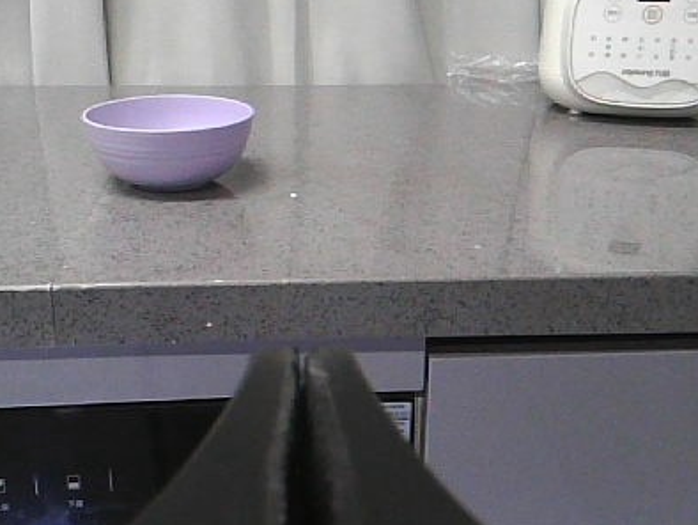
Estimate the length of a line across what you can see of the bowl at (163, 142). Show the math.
True size ≈ 11.4 cm
Edge pixels: (93, 142), (245, 142)
Size in the image = 245 - 93 = 152 px
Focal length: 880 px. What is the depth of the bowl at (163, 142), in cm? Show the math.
Distance = focal length * true size / size in the image = 880 * 11.4 / 152 = 66.0 cm
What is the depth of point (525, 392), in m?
0.572
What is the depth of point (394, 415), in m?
0.577
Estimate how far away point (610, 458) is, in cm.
59.2
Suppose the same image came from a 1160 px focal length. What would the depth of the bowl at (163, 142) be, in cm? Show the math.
Distance = focal length * true size / size in the image = 1160 * 11.4 / 152 = 87.0 cm
